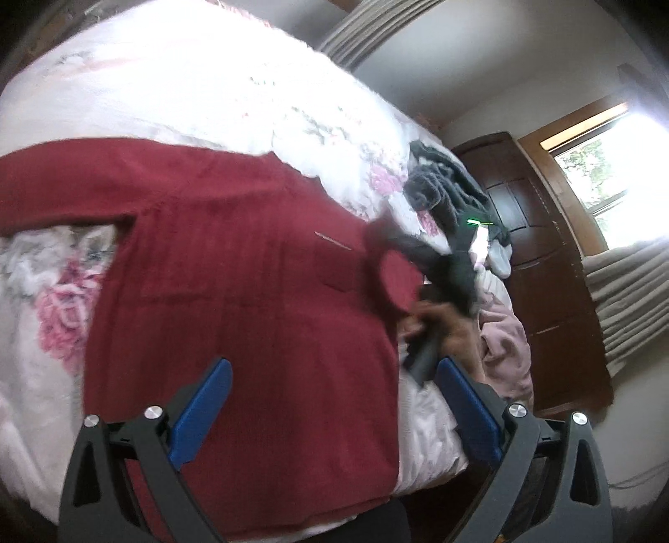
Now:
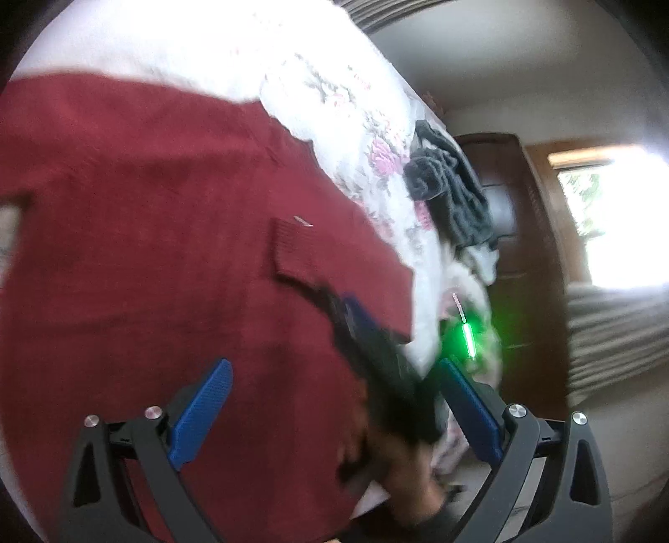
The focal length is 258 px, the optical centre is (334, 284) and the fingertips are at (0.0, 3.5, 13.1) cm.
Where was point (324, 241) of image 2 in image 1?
[340, 248]
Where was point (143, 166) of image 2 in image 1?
[205, 203]
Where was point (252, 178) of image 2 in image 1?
[279, 207]
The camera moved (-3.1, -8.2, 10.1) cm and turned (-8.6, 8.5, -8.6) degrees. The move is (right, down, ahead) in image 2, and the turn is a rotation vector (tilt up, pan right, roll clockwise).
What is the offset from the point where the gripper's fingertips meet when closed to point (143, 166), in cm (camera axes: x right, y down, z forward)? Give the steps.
Same point in image 1: (205, 203)
Lens distortion: too large to triangulate
Estimated depth: about 17.5 cm
Right of the camera: about -18.0 cm
Down from the camera: about -11.2 cm
Offset = (right, down, depth) - fingertips = (-18.0, -11.2, 17.5) - (0.0, 3.5, 13.1) = (-18.0, -14.7, 4.4) cm
Would closing now pinch that exact spot? no
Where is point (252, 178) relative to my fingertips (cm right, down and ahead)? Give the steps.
Same point in image 1: (279, 207)
Lens distortion: too large to triangulate
Estimated depth: about 28.8 cm
Right of the camera: about -10.0 cm
Down from the camera: about -13.1 cm
Offset = (right, down, depth) - fingertips = (-10.0, -13.1, 28.8) - (0.0, 3.5, 13.1) = (-10.0, -16.6, 15.7) cm
Would closing now pinch that exact spot? no
